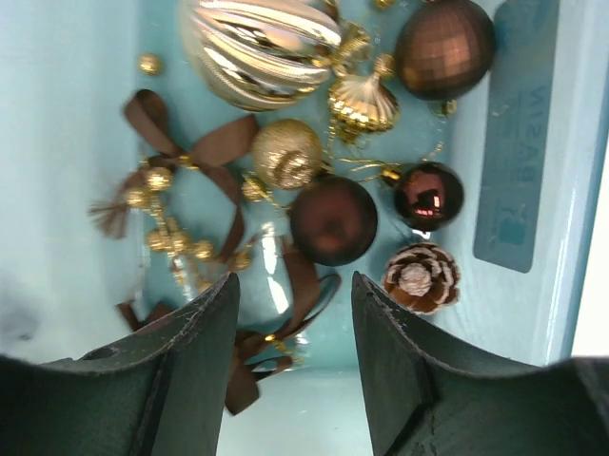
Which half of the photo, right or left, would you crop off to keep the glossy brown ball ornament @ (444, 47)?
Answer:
left
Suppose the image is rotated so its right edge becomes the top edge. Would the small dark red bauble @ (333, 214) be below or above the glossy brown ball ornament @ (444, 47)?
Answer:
below
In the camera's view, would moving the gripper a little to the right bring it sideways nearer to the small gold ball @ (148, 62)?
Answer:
no
